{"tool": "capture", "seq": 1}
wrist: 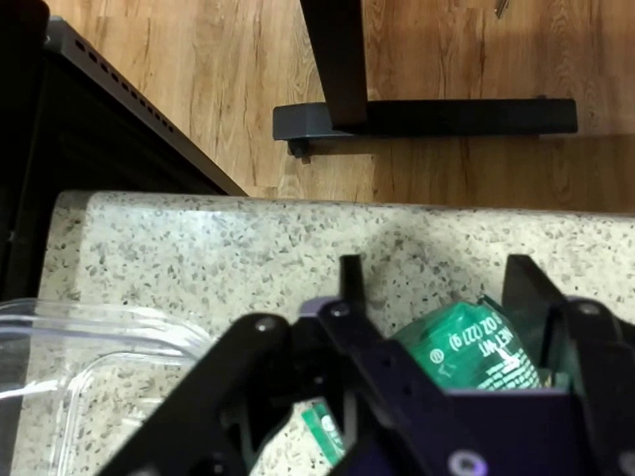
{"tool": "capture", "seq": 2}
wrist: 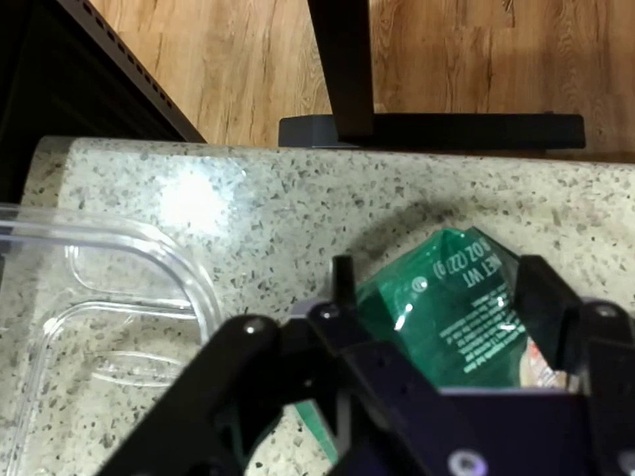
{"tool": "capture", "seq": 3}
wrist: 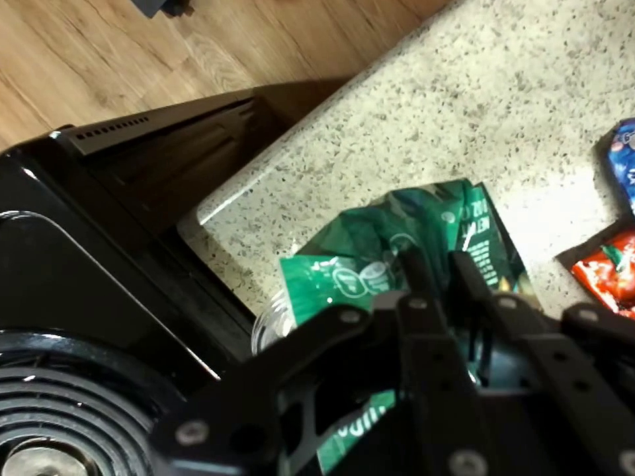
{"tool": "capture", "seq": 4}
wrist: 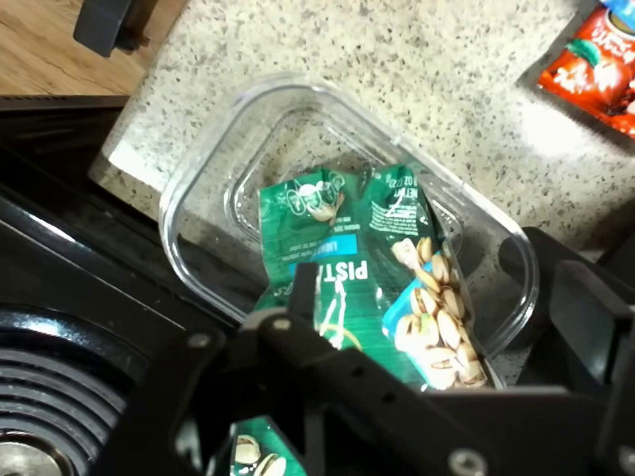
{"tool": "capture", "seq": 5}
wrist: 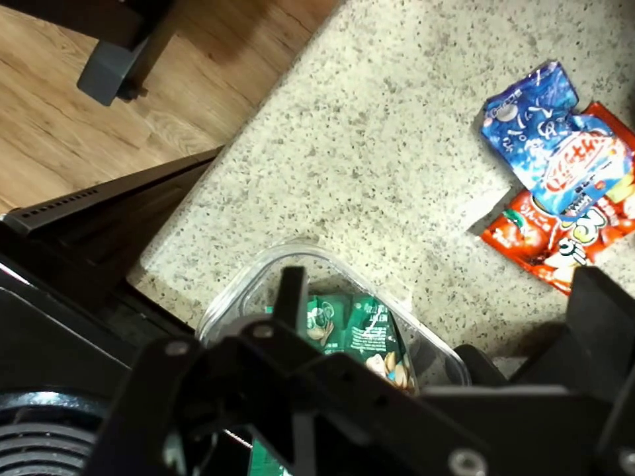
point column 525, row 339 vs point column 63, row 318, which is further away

Point column 525, row 339.

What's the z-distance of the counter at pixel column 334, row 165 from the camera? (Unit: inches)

~15.3 in.

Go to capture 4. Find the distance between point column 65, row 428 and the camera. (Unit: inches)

~12.0 in.

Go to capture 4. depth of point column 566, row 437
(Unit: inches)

~3.2 in.

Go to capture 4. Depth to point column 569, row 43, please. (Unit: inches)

~11.1 in.

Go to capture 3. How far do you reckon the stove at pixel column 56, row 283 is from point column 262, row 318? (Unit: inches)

~5.0 in.

